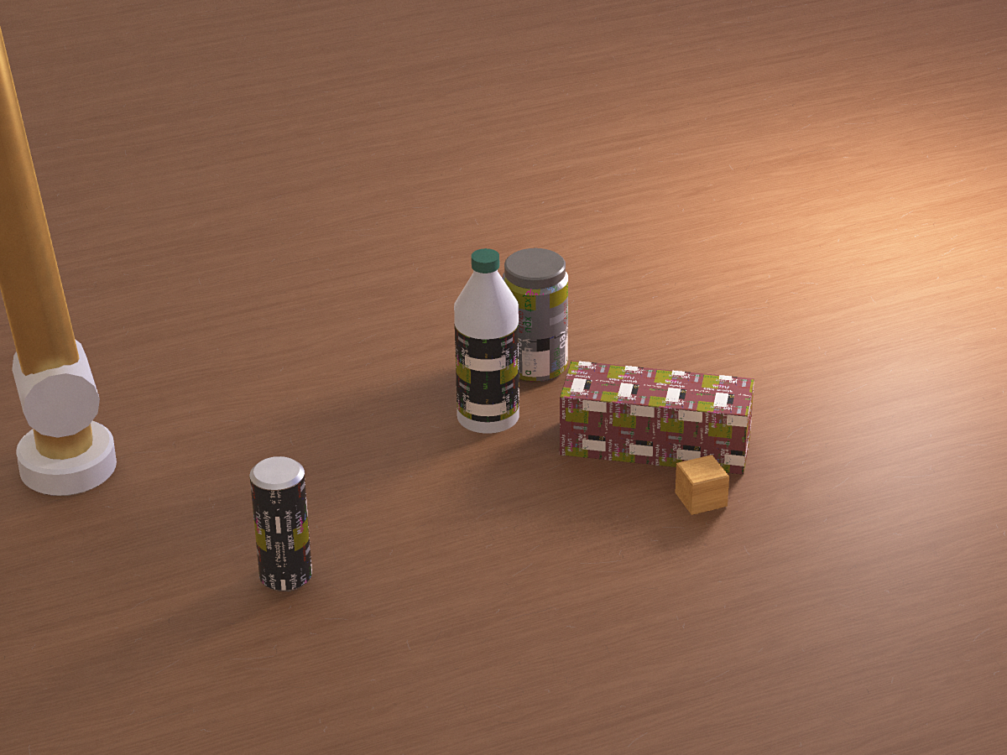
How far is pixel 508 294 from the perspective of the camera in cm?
227.1

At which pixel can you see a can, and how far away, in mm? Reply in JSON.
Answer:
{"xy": [281, 523], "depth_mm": 2065}

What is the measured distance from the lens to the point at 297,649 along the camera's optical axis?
6.708 feet

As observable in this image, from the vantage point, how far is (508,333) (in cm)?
227.8

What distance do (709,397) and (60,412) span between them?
68.1 centimetres

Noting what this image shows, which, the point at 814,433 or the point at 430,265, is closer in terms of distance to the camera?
the point at 814,433

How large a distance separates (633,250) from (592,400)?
455mm

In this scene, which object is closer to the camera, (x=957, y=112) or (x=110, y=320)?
(x=110, y=320)

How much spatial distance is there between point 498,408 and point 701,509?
26.1 cm

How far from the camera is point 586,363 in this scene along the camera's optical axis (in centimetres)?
231.3

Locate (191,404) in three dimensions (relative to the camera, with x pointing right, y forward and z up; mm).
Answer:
(-352, 2392, -31)

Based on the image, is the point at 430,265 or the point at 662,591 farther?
the point at 430,265

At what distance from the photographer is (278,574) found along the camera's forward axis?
2.100 m

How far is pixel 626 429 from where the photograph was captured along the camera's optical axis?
2.268 metres

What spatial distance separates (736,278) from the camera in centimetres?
260.8

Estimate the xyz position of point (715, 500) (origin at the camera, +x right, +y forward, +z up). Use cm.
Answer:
(22.1, 221.3, -12.8)

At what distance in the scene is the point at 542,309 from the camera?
2361 mm

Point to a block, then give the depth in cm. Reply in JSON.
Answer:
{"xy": [701, 484], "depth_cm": 219.4}

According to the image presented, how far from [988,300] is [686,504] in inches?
22.28
